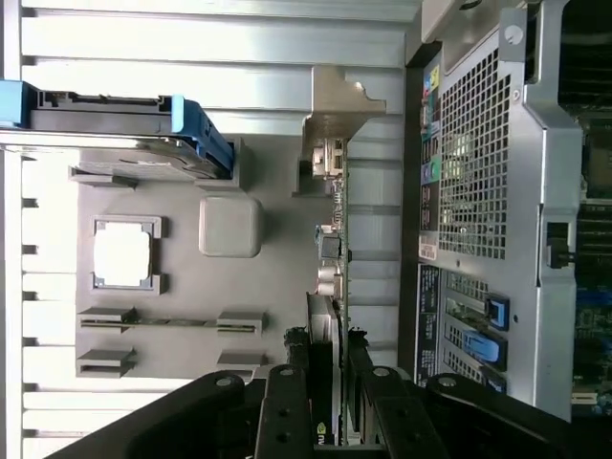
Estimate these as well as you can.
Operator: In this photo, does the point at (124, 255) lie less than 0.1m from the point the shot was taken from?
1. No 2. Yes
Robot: 1
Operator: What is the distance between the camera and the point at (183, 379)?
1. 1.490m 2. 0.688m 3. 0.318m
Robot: 3
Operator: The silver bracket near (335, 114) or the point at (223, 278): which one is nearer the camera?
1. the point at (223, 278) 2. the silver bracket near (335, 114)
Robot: 2
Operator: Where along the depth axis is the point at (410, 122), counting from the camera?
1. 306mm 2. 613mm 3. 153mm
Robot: 1
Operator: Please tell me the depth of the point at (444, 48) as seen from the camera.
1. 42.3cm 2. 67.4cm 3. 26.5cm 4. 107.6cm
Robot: 3
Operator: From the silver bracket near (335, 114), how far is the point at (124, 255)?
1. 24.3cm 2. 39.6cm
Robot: 1
